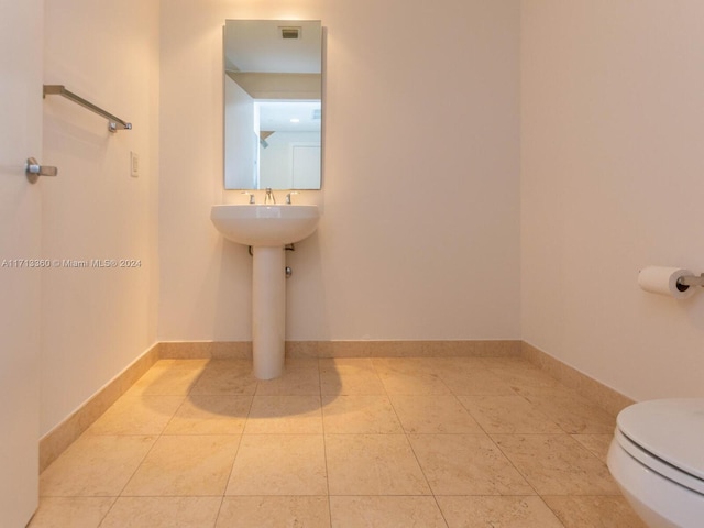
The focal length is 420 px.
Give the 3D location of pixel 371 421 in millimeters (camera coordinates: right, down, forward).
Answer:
(73, 602, 1595)

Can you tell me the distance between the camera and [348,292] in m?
2.38

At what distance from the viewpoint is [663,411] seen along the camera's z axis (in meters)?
0.80

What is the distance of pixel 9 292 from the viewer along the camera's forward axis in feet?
3.10

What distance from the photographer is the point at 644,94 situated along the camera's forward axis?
4.89 feet

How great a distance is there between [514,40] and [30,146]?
7.89 ft

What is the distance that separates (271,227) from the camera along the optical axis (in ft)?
6.06

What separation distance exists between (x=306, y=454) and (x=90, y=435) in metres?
0.78

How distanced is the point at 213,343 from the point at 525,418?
1.61 m

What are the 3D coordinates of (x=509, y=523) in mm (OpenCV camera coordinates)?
(393, 645, 1042)

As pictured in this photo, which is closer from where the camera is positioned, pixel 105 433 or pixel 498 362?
pixel 105 433

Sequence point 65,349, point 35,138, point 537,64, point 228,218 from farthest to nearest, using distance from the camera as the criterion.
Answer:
1. point 537,64
2. point 228,218
3. point 65,349
4. point 35,138

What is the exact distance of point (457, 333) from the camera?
2.42m

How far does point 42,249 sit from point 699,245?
201 centimetres

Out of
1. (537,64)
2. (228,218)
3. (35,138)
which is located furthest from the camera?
(537,64)

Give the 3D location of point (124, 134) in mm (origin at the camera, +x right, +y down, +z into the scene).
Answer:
(-1019, -580, 1876)

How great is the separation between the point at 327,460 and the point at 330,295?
1.14 metres

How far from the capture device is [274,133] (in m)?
2.29

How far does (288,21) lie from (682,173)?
199 centimetres

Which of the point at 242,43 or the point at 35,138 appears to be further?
the point at 242,43

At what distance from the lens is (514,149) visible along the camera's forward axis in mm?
2406

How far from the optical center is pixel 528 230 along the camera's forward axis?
234 centimetres

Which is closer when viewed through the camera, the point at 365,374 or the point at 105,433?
the point at 105,433
